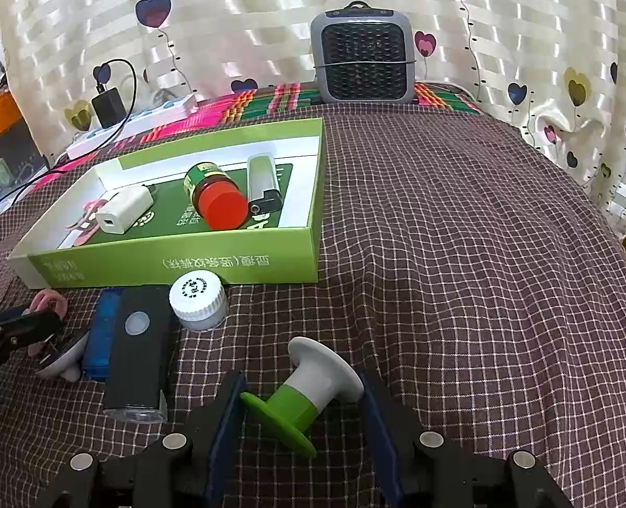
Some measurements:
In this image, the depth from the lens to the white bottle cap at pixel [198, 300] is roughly 13.9 cm.
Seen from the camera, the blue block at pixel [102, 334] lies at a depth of 13.5 cm.
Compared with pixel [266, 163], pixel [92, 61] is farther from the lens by 19.2 cm.
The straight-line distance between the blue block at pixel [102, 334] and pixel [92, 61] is 60.5 cm.
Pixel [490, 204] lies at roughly 20.3 cm from the camera.
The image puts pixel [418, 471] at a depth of 6.2 cm.
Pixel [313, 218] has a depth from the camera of 14.9 cm.
